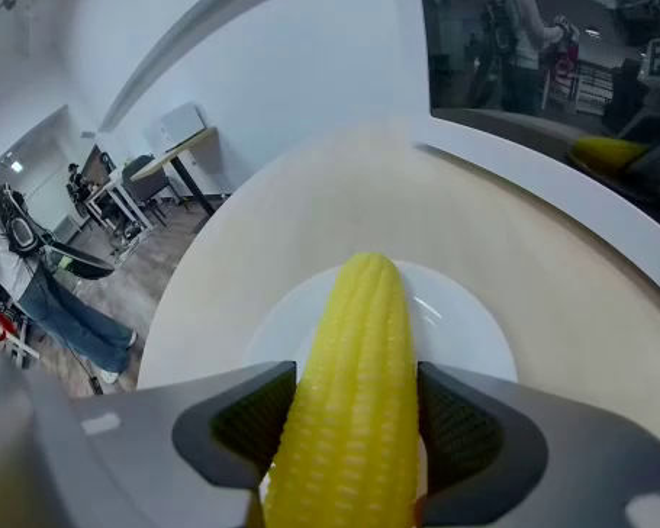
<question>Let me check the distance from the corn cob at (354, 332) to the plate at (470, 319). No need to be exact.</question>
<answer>7 centimeters.</answer>
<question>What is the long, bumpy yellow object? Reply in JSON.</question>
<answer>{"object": "corn cob"}</answer>
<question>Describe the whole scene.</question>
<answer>In the foreground, two dark-padded gripper jaws hold a yellow ear of corn over a white plate on a light-coloured table. A white-framed, dark reflective surface is at the upper right. On the left, the room has white walls, a grey-brown floor, tables, a chair and people in the background.</answer>
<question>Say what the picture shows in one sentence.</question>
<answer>A gripper holds a yellow corn cob above a white plate on a pale, rounded table.</answer>
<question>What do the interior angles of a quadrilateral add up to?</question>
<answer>They add up to 360 degrees.</answer>
